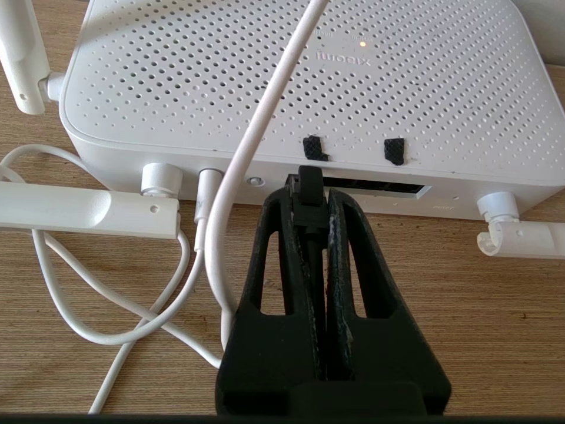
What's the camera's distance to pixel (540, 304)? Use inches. Approx. 6.8 in.
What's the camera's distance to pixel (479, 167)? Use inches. Approx. 6.0 in.
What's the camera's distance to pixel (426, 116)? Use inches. Approx. 6.3 in.
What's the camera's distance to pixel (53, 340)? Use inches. Approx. 5.3 in.
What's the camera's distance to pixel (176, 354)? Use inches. Approx. 5.5 in.
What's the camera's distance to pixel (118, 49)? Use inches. Approx. 5.9 in.
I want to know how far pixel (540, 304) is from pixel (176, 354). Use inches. Approx. 6.3 in.
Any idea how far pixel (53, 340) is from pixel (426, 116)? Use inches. Approx. 6.6 in.
